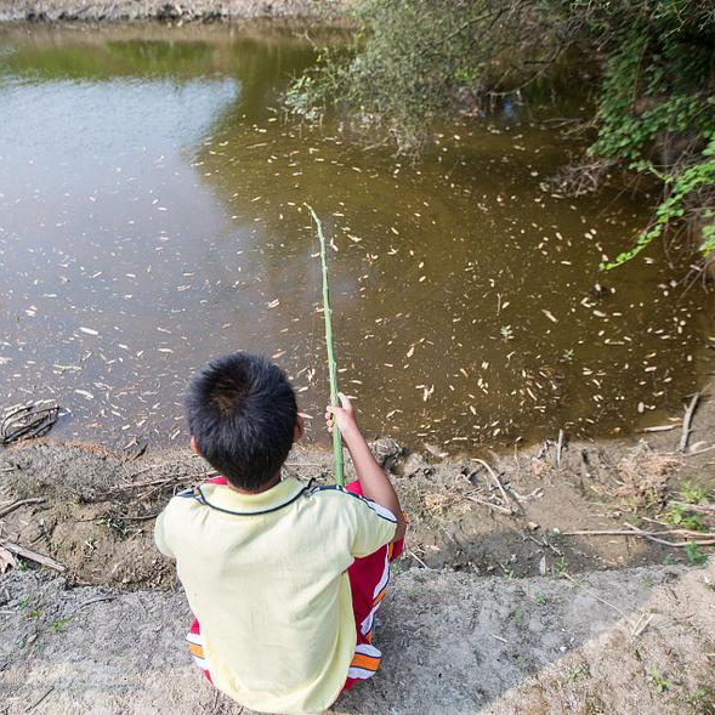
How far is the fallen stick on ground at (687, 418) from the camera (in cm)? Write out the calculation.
Edges: (696, 393), (680, 452)
Actual span ~ 40.9 cm
Apparent span = sqrt((696 - 680)**2 + (452 - 393)**2) = 61 px
Focal length ~ 550 px
Distance from the camera = focal length * actual span / apparent span = 550 * 40.9 / 61 = 368.8 cm
